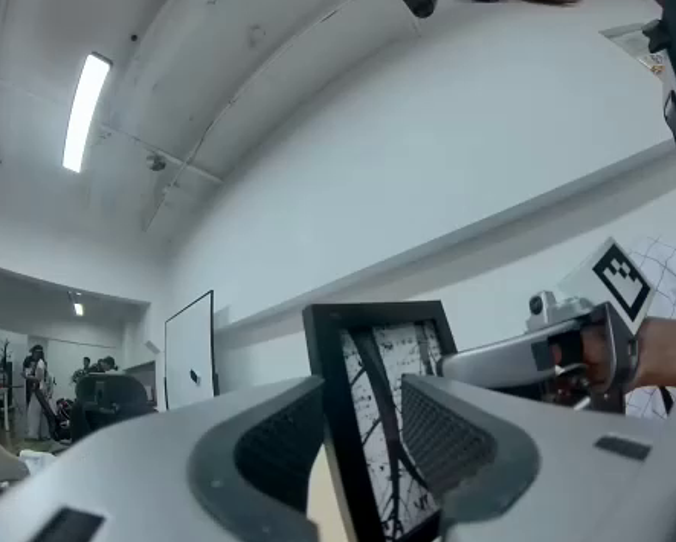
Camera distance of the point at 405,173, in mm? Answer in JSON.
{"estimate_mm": 968}
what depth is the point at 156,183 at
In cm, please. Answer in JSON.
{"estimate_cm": 239}
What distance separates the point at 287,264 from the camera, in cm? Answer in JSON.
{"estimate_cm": 132}
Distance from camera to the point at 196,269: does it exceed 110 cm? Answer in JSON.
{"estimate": true}
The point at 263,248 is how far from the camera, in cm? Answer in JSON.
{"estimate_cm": 152}
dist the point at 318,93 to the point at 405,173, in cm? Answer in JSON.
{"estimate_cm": 135}
